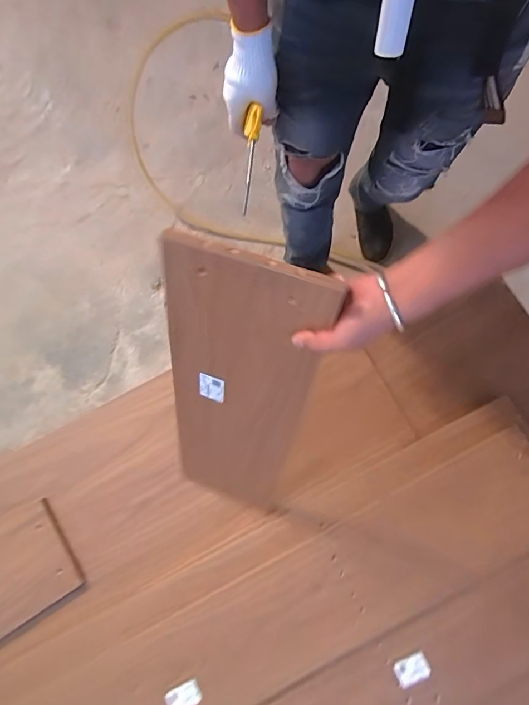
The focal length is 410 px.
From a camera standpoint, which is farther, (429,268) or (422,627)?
(422,627)

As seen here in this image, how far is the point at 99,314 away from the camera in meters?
1.155

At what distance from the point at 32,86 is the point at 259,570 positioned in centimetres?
158.8

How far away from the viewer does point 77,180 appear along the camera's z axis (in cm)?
124.9

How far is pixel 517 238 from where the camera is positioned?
361 mm

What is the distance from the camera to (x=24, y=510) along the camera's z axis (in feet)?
3.053

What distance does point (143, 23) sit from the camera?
4.435 feet

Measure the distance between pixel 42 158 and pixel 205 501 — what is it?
1165mm

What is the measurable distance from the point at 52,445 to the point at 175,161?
87.0cm

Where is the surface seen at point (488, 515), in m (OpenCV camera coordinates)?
(0.452, 0.329, 0.880)

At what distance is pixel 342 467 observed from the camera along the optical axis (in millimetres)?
936

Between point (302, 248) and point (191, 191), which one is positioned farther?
point (191, 191)

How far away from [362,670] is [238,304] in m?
0.809

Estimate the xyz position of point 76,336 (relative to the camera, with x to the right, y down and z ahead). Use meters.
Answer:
(-0.550, -0.049, 1.157)

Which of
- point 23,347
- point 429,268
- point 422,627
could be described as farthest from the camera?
point 23,347

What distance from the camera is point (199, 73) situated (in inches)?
49.06

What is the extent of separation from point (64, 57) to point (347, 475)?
5.080ft

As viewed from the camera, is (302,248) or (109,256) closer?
(302,248)

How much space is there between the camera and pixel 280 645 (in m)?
0.863

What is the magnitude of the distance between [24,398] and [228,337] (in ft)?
2.893

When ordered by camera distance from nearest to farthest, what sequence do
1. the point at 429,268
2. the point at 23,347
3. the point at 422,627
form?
the point at 429,268 < the point at 422,627 < the point at 23,347

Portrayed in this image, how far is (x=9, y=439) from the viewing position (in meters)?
1.084

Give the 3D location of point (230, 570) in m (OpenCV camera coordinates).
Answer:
(-0.075, 0.460, 0.896)
